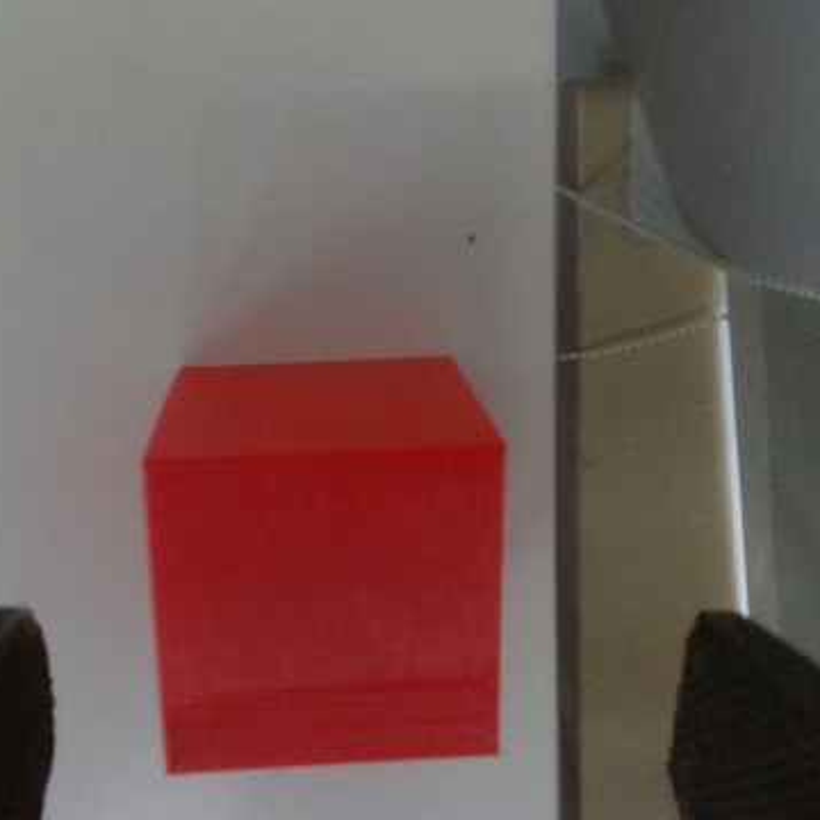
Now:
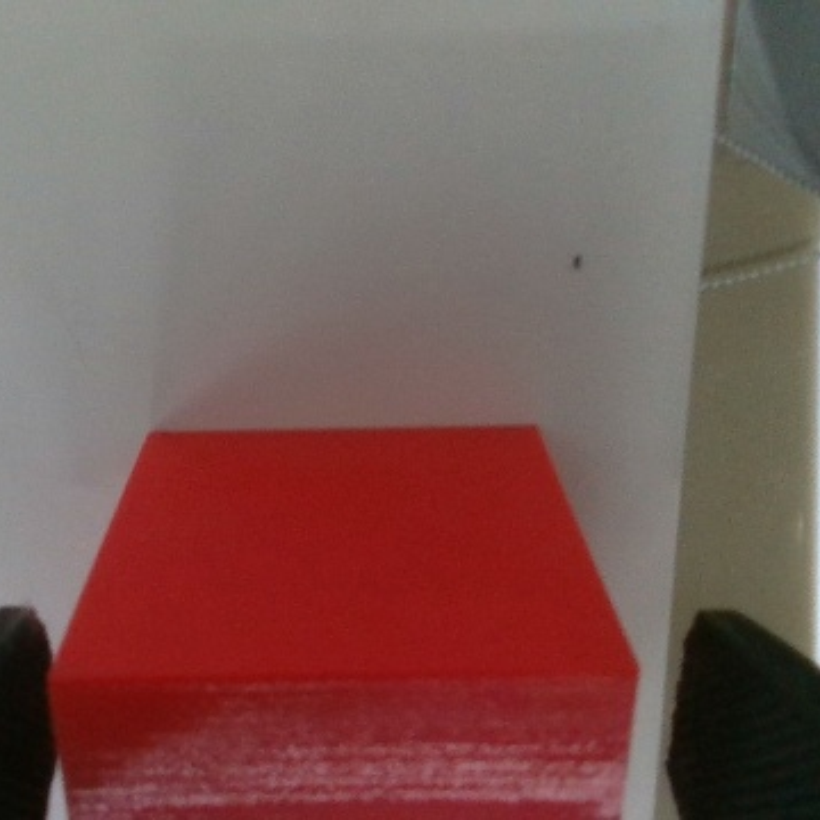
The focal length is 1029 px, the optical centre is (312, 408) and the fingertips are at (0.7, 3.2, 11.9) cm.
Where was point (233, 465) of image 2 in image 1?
[242, 382]
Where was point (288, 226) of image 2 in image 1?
[272, 222]
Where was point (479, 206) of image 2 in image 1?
[403, 203]
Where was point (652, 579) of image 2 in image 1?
[535, 466]
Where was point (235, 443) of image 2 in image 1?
[241, 372]
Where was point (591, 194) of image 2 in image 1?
[478, 194]
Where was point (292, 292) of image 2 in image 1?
[277, 267]
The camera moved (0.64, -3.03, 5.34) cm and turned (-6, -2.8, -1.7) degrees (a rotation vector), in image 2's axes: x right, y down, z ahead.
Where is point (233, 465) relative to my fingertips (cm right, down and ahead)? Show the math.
In image 1: (242, 382)
Lens distortion: small
With the camera's turn undone = (242, 382) rotated by (6, 2.8, 1.7) degrees = (294, 272)
Disparity in y = 272 - 465 = -193 px
Pixels from centre = 272 - 408 = -136 px
Depth = (focal length × move down - pixels from centre × move ahead) / disparity = (1029 × (-3.03) - (-136) × 5.34) / (-193) = (-3117.87 - (-726.24)) / (-193) = -2391.63 / (-193) = 12.4 cm
Right of the camera = (x - centre x) × depth / focal length = (233 - 312) × 12.4 / 1029 = -1.0 cm
Down from the camera = (y - centre y) × depth / focal length = (465 - 408) × 12.4 / 1029 = 0.7 cm
From the fingertips = (right, down, depth) - fingertips = (-1.0, 0.7, 12.4) - (0.7, 3.2, 11.9) = (-1.7, -2.5, 0.5) cm
Is that point where the fingertips would close? no
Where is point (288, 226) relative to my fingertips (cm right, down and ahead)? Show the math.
In image 1: (272, 222)
Lens distortion: small
With the camera's turn undone = (272, 222) rotated by (6, 2.8, 1.7) degrees = (329, 108)
Disparity in y = 108 - 226 = -118 px
Pixels from centre = 108 - 408 = -300 px
Depth = (focal length × move down - pixels from centre × move ahead) / disparity = (1029 × (-3.03) - (-300) × 5.34) / (-118) = (-3117.87 - (-1602)) / (-118) = -1515.87 / (-118) = 12.8 cm
Right of the camera = (x - centre x) × depth / focal length = (288 - 312) × 12.8 / 1029 = -0.3 cm
Down from the camera = (y - centre y) × depth / focal length = (226 - 408) × 12.8 / 1029 = -2.3 cm
From the fingertips = (right, down, depth) - fingertips = (-0.3, -2.3, 12.8) - (0.7, 3.2, 11.9) = (-1.0, -5.5, 0.9) cm
Is that point where the fingertips would close? no
